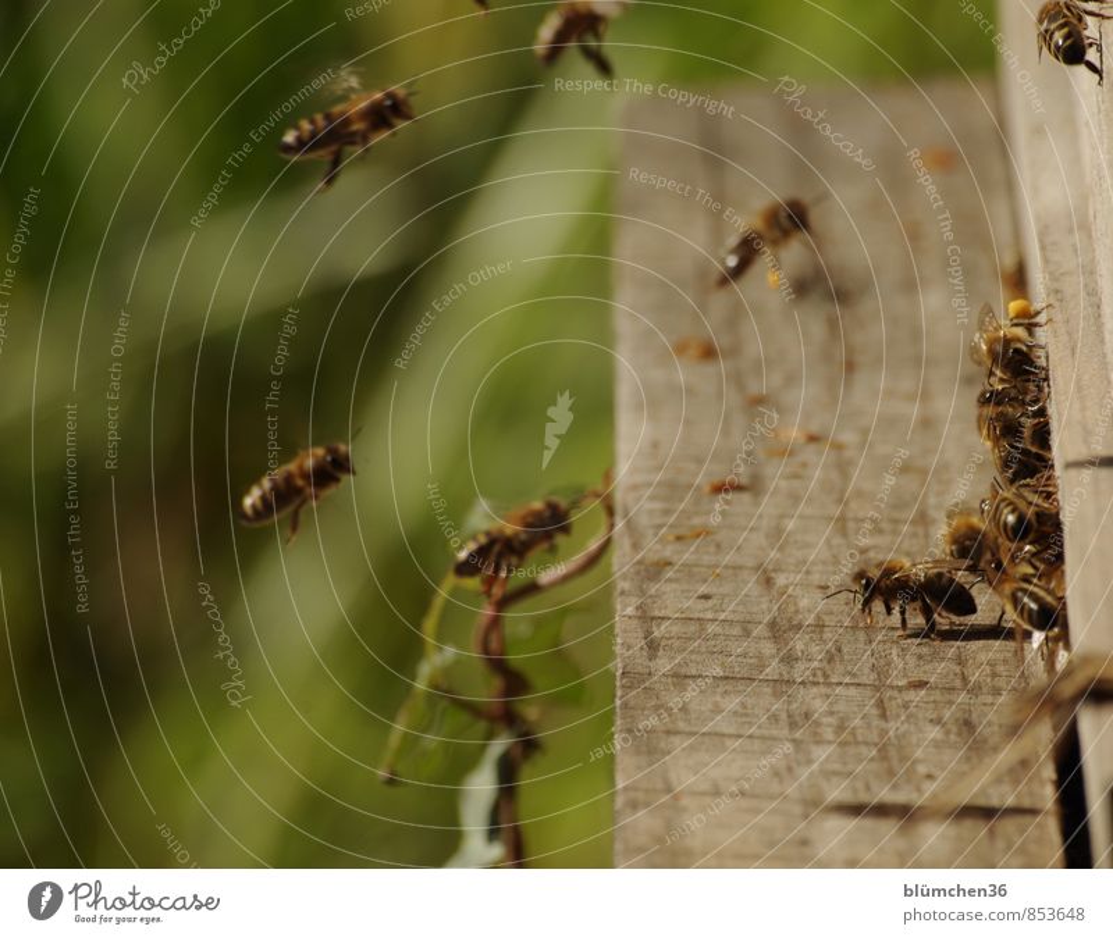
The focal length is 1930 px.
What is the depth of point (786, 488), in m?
0.217
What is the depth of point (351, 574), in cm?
31.2
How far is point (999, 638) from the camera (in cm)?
19.5
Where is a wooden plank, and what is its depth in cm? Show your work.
Pixel: (815, 510)
Opposite edges: (804, 861), (810, 93)
Span in pixels = √((810 - 804)² + (861 - 93)²) = 768 px
Actual span ≈ 8.6 cm
Depth = focal length · actual span / span in pixels = 1930 · 8.6 / 768 = 21.6 cm
